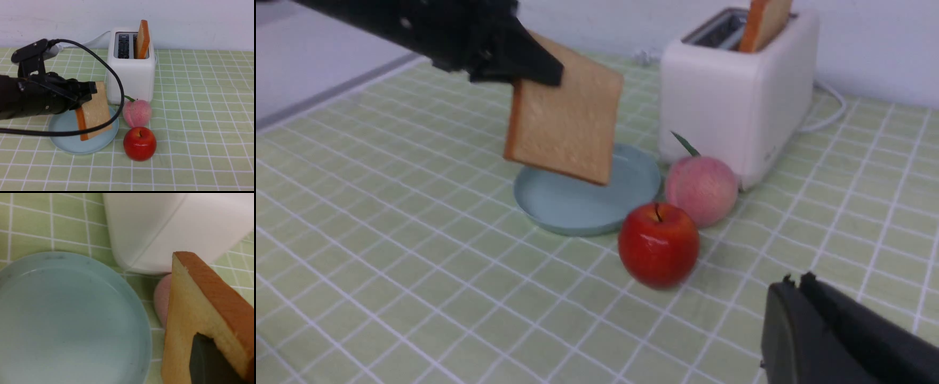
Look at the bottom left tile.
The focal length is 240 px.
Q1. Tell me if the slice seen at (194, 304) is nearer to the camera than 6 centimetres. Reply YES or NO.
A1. NO

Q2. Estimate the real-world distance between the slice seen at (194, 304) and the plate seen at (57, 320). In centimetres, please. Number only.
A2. 19.0

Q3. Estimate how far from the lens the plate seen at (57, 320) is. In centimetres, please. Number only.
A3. 27.1

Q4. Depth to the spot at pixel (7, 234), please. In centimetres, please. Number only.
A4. 29.9

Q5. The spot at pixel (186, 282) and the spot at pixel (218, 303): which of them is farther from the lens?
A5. spot at pixel (186, 282)

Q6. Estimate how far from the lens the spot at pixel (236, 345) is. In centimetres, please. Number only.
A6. 7.9

